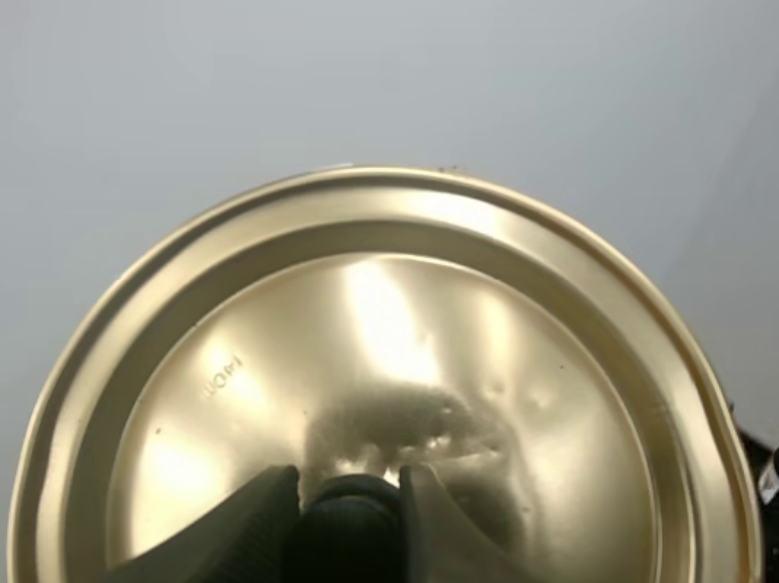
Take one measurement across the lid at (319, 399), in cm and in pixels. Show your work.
Real size ≈ 16.1 cm
Edge pixels: (59, 363), (743, 460)
Size in the image = √((743 − 59)² + (460 − 363)²) = 691 px
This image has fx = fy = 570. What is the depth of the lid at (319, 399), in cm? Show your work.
Depth = focal length × real size / size in the image = 570 × 16.1 / 691 = 13.3 cm
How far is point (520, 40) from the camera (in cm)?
41.5
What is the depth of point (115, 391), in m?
0.142
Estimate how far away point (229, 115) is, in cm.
36.4
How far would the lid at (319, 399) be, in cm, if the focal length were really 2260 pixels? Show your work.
Depth = focal length × real size / size in the image = 2260 × 16.1 / 691 = 52.7 cm
